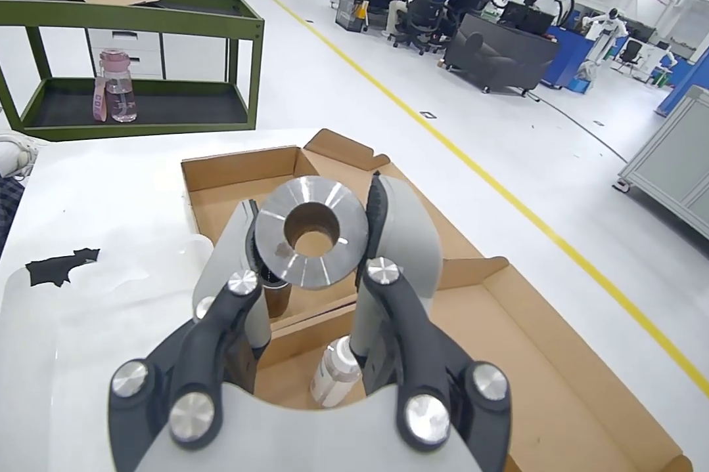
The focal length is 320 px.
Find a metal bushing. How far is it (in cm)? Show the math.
Location: (306, 203)
Edge pixels: (259, 211), (363, 252)
Span in the image = sqrt((363 - 259)^2 + (252 - 211)^2) = 112 px
Real span ≈ 3.9 cm
Depth = focal length * real span / span in the image = 320 * 3.9 / 112 = 11.1 cm
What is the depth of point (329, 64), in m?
3.035
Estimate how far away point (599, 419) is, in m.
0.376
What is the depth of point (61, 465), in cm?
27.4
